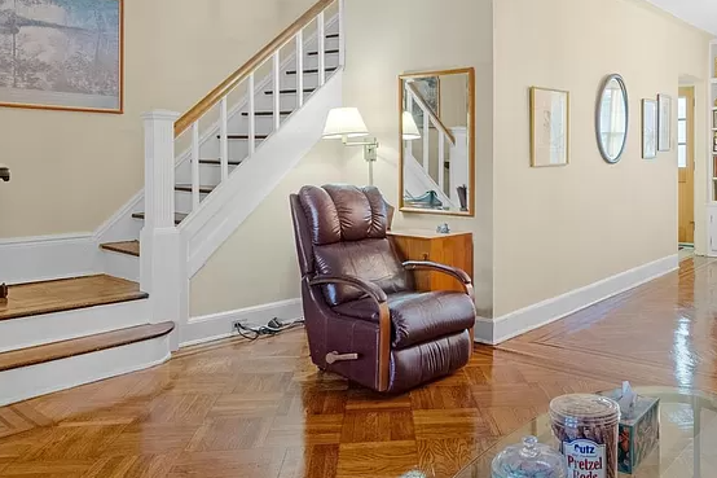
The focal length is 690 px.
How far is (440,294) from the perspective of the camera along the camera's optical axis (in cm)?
394

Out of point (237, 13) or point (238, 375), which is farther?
point (237, 13)

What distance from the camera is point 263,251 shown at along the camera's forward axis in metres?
5.15

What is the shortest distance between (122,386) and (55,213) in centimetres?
187

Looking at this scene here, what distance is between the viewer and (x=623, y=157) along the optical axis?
582 centimetres

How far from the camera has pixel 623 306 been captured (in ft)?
17.7

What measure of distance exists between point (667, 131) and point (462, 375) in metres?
4.07

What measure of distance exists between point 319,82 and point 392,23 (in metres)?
0.87

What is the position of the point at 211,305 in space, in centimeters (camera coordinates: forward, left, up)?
(492, 94, -42)

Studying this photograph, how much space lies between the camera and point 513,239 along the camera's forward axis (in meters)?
4.60

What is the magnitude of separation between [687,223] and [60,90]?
6.95m

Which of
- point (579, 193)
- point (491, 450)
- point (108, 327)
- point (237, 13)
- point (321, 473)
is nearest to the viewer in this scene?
point (491, 450)

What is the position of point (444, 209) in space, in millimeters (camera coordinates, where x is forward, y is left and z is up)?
(4768, -624, 217)

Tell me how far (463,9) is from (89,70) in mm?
2855

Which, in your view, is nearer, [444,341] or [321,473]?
[321,473]

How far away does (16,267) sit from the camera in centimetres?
513

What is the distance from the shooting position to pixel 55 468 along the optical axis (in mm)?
3042

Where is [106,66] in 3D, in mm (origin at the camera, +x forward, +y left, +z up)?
(5470, 1866, 1334)

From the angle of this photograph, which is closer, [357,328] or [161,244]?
[357,328]

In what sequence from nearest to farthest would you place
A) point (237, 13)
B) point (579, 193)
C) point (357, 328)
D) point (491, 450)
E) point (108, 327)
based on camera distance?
1. point (491, 450)
2. point (357, 328)
3. point (108, 327)
4. point (579, 193)
5. point (237, 13)

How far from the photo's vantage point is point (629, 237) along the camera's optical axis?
6041mm

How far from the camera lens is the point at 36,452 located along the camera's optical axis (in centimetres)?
321

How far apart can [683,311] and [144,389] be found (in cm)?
384
